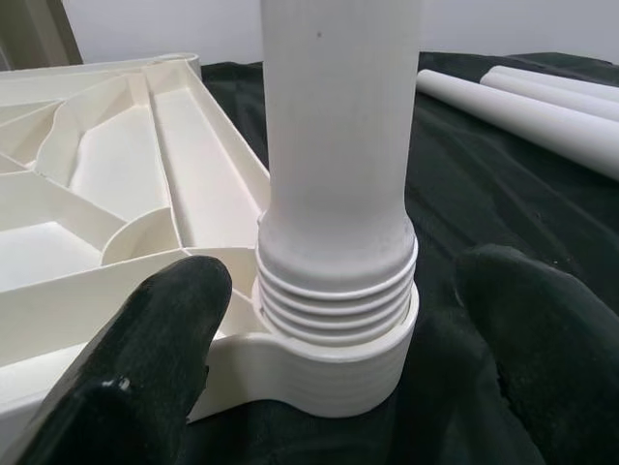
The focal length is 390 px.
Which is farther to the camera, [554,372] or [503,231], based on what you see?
[503,231]

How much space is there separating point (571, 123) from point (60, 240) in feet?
1.055

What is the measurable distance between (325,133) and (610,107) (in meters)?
0.318

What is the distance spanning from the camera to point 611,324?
6.3cm

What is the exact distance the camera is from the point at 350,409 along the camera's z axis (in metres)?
0.110

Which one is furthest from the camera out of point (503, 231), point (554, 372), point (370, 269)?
point (503, 231)

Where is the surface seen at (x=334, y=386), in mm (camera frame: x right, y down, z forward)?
(7, 42, 104)

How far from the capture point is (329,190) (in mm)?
81

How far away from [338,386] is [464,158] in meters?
0.234

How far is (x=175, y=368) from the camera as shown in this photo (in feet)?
0.222

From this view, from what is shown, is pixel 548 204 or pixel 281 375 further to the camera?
pixel 548 204

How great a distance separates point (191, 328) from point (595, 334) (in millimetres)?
69

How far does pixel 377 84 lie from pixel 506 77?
0.426 m

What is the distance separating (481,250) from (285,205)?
0.047m

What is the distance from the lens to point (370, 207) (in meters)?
0.085

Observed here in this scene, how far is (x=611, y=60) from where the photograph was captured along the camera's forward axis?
65.5 centimetres

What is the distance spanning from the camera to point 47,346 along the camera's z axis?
126 millimetres

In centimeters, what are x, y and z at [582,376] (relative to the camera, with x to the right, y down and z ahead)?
(4.3, 2.3, 6.1)

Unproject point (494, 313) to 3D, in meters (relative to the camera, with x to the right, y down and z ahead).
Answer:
(0.039, 0.018, 0.082)

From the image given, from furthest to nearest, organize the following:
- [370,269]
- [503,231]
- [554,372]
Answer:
[503,231], [370,269], [554,372]

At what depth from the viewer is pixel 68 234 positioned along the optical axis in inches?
7.48

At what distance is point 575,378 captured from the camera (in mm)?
61

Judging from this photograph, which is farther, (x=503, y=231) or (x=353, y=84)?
(x=503, y=231)
